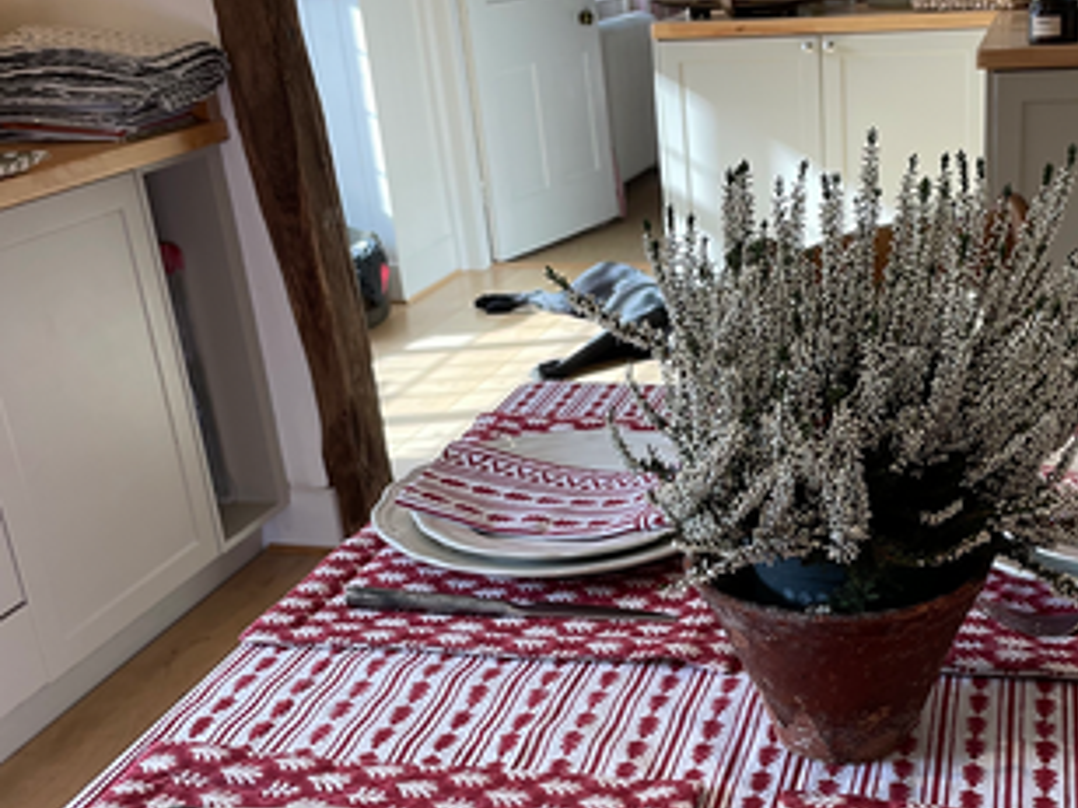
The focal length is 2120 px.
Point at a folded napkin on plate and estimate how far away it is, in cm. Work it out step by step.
Position in the image: (530, 498)
Edge pixels: (400, 484), (659, 515)
Span in the image = √((659 − 400)² + (515 − 484)²) = 261 px
True span ≈ 19.9 cm
Depth = focal length × true span / span in the image = 2120 × 19.9 / 261 = 161.6 cm
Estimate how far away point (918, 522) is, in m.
1.21
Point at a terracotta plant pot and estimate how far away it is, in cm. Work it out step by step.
Position in the image: (845, 666)
Edge pixels: (747, 669), (943, 662)
Span in the image = √((943 − 747)² + (669 − 662)²) = 196 px
True span ≈ 11.6 cm
Depth = focal length × true span / span in the image = 2120 × 11.6 / 196 = 125.5 cm
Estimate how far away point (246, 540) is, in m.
3.60
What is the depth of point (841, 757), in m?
1.30
